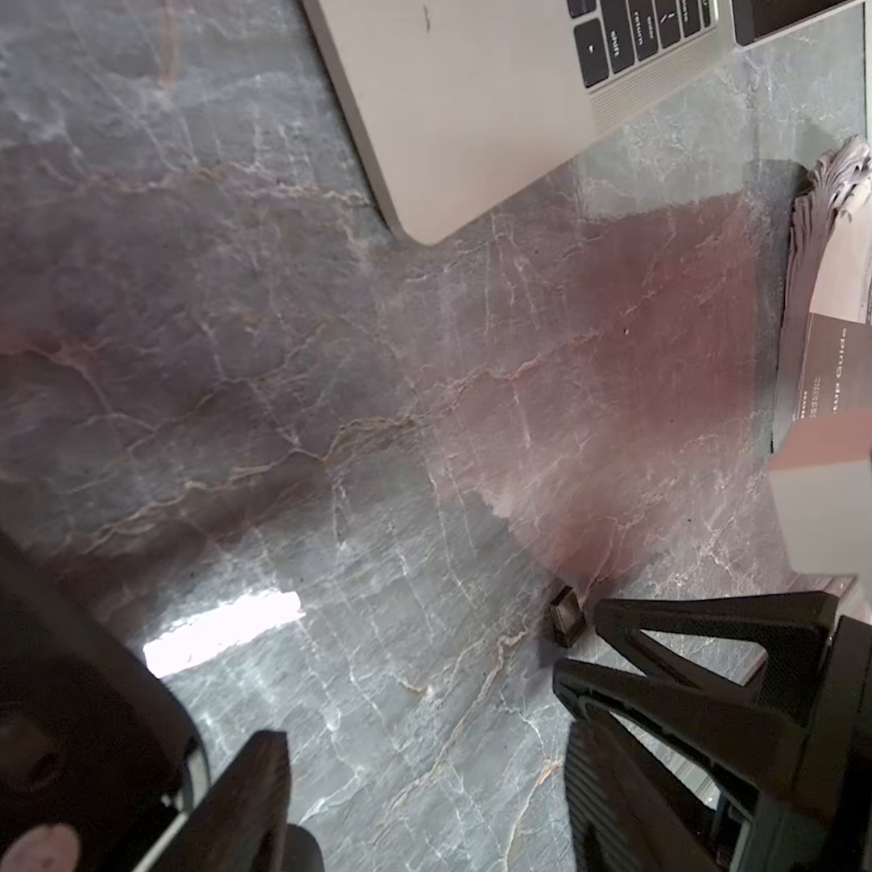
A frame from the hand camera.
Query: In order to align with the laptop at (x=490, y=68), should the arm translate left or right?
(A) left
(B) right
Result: (B) right
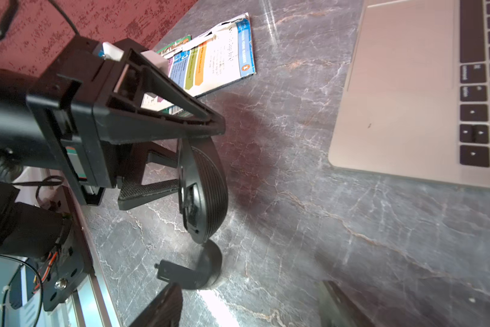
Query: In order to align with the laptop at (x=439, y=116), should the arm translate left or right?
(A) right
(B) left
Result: (A) right
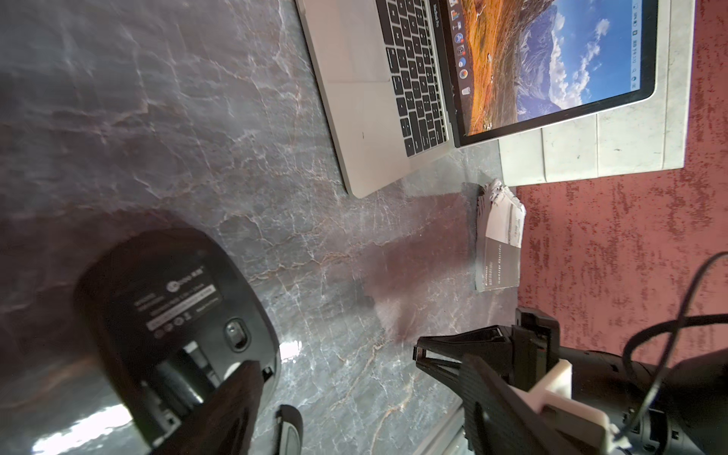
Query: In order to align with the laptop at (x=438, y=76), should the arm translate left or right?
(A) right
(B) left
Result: (A) right
